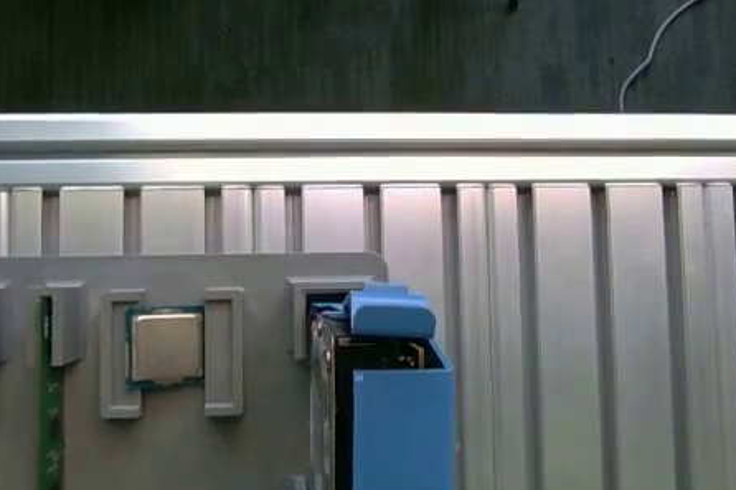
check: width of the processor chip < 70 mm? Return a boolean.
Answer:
True
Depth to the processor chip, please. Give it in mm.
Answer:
299 mm or so.
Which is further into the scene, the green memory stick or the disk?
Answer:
The green memory stick is further away.
